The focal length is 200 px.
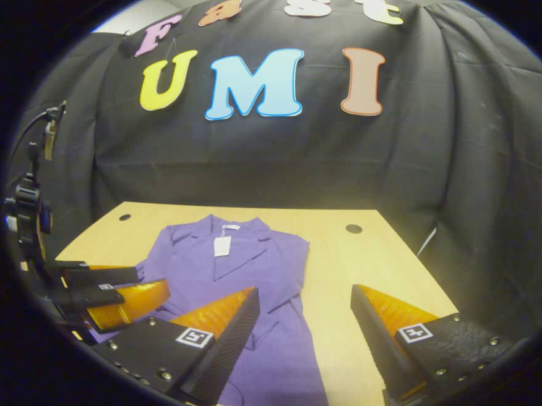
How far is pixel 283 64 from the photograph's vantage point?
1.690 ft

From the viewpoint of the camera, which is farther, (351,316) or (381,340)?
(351,316)

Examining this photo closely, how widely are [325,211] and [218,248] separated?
1.301 feet

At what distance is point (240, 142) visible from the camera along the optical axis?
0.653 m

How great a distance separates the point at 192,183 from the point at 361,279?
681 millimetres

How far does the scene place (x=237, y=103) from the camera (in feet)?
1.962

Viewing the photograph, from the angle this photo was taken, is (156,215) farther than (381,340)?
Yes

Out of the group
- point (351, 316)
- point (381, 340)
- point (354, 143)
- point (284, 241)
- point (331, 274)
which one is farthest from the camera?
point (354, 143)

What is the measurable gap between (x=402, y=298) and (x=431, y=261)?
0.450 metres

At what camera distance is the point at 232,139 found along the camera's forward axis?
2.139ft

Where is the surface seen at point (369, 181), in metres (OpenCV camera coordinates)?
(0.360, -0.089, 0.660)

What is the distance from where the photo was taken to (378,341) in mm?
66

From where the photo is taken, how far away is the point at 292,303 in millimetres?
306

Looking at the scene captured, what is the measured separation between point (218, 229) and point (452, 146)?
82.3 cm

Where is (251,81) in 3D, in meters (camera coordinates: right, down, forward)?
(-0.085, -0.464, 0.558)

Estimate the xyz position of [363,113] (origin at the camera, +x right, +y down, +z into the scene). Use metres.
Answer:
(0.300, -0.347, 0.552)

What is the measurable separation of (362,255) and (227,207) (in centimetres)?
49.6

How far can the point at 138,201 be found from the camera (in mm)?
818

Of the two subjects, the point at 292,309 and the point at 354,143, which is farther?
the point at 354,143

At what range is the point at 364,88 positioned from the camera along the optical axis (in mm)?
506

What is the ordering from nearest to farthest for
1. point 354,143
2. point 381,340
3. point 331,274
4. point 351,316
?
point 381,340, point 351,316, point 331,274, point 354,143

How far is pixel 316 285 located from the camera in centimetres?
35.9

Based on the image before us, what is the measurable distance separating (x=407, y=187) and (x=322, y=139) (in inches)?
14.50
